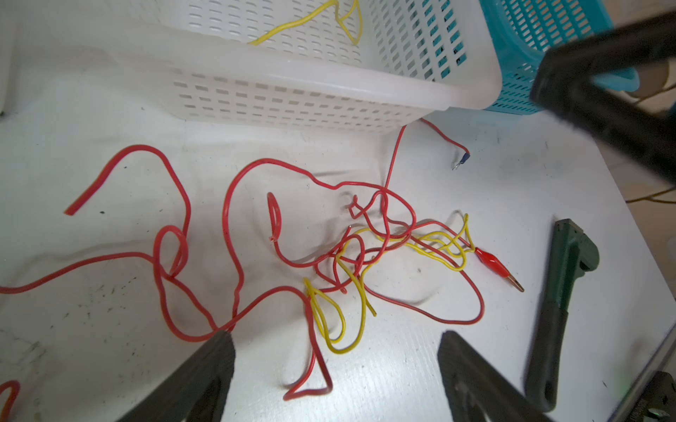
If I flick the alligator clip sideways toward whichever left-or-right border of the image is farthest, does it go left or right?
left
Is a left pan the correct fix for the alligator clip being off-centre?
no
